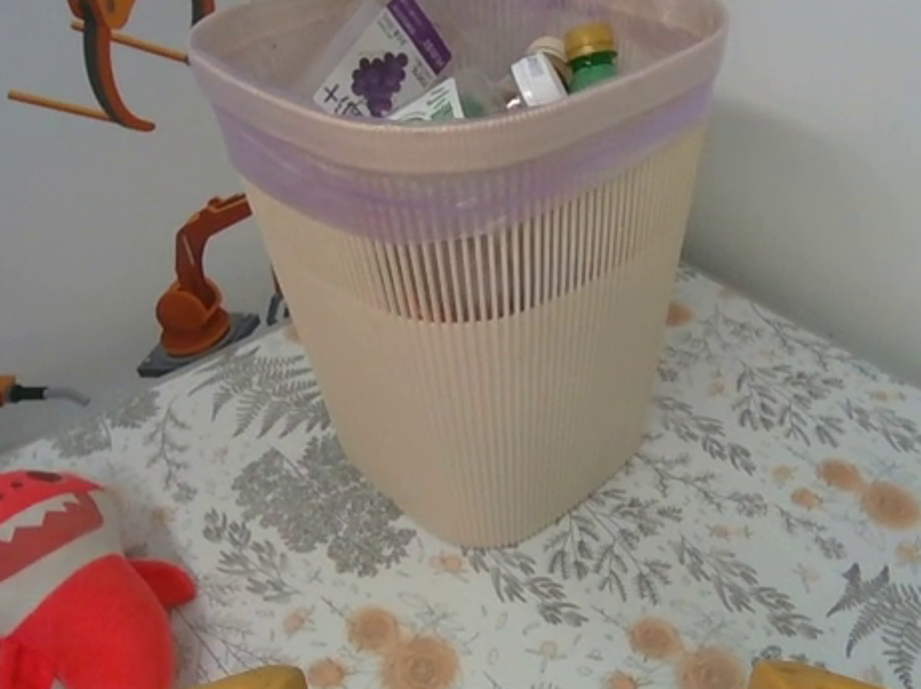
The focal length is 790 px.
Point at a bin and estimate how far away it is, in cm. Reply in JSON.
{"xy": [484, 340], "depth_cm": 40.2}
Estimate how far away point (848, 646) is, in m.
0.472
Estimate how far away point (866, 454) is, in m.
0.588
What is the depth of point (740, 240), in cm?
78.2
